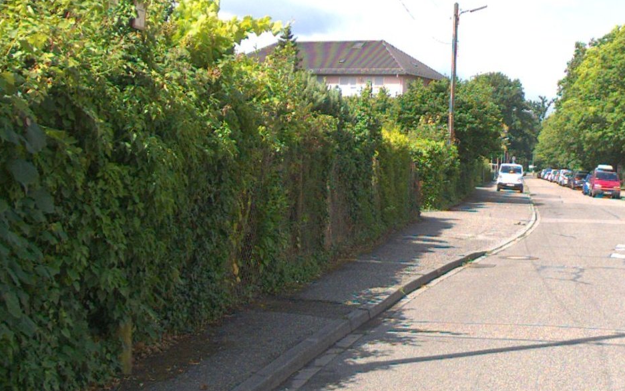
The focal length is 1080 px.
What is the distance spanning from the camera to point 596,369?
859cm

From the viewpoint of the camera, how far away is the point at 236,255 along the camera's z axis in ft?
36.3

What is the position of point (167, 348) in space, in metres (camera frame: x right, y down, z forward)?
(-1.11, 1.12, 8.42)

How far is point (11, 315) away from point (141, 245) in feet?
4.83

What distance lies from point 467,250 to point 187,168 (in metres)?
13.0

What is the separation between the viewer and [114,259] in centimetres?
678

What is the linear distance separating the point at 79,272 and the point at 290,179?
21.8 ft

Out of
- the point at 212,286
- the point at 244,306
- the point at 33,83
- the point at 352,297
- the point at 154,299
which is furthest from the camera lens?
the point at 352,297

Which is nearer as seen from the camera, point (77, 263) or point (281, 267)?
point (77, 263)

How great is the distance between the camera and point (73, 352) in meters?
6.63

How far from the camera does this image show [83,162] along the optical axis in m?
6.37

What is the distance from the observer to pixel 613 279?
53.3ft

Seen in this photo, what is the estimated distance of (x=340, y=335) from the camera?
9857 millimetres

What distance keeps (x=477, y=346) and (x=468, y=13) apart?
34.3 m

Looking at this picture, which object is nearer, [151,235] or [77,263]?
[77,263]

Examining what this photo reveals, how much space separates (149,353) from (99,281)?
156 cm

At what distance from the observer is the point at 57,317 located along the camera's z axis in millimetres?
6299

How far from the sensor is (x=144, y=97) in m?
7.09

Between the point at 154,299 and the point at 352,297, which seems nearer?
the point at 154,299

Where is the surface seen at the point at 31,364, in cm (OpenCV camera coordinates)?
(-148, 85, 587)

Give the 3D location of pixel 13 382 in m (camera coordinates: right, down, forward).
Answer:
(-1.57, 0.94, 5.85)

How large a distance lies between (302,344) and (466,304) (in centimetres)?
435

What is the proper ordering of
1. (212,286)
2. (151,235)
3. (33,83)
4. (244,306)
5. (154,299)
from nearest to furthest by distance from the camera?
(33,83)
(151,235)
(154,299)
(212,286)
(244,306)
